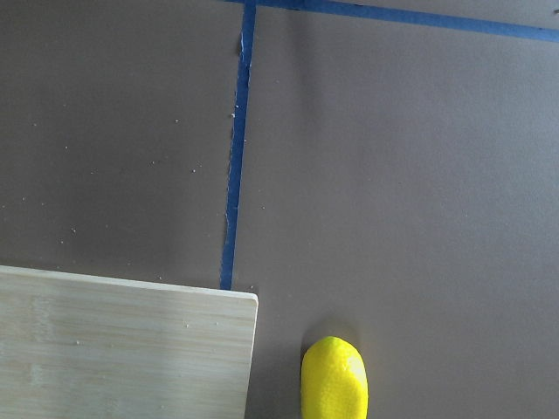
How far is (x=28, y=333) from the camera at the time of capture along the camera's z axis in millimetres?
327

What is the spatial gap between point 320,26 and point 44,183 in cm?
26.3

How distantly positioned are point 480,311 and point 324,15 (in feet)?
0.952

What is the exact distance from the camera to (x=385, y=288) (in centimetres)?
35.4

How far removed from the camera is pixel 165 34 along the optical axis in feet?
1.079

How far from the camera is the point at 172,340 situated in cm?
33.6

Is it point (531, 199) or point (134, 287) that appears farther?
point (531, 199)

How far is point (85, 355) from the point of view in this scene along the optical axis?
13.04 inches

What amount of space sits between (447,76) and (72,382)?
0.406 m

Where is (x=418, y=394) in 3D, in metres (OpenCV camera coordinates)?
(0.124, 0.167, 0.362)

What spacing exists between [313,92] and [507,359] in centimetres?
29.5

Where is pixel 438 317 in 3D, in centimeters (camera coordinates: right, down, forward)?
(14.0, 9.7, 35.8)

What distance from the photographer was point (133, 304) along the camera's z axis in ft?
1.086

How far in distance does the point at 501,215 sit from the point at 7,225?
0.421 meters

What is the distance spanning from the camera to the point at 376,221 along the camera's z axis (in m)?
0.349

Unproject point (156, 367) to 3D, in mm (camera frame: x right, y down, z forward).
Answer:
(-103, 132, 336)

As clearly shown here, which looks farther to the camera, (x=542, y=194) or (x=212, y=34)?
(x=542, y=194)

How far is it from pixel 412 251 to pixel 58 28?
348mm

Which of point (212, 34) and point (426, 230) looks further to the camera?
point (426, 230)

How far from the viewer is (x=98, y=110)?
1.085ft

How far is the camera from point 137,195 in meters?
0.337
